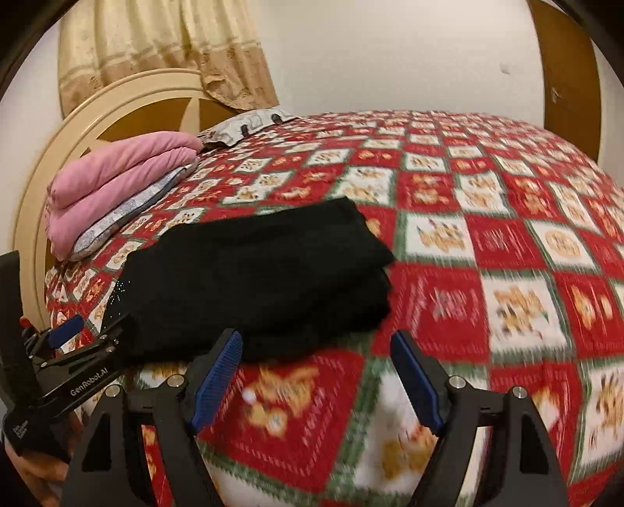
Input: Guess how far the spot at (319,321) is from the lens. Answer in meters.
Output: The depth is 0.142 m.
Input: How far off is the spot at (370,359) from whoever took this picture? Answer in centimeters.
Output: Roughly 14.4 cm.
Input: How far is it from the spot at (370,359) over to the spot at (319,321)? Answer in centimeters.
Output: Somewhere around 4.3 cm.
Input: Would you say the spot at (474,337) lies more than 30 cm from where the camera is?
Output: No
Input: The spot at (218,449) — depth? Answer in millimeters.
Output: 113 mm.
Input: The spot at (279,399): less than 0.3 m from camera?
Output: Yes
